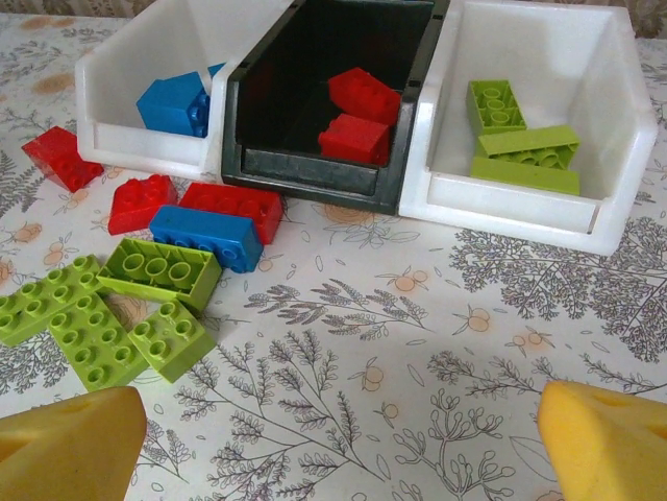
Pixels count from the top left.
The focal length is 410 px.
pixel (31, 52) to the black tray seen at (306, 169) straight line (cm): 44.2
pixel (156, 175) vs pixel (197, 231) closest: pixel (197, 231)
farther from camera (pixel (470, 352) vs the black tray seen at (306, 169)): black tray seen at (306, 169)
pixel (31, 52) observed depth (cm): 47.5
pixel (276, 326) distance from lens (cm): 23.7
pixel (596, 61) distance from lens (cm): 28.6
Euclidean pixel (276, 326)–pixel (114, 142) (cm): 18.5
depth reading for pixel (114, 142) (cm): 29.3
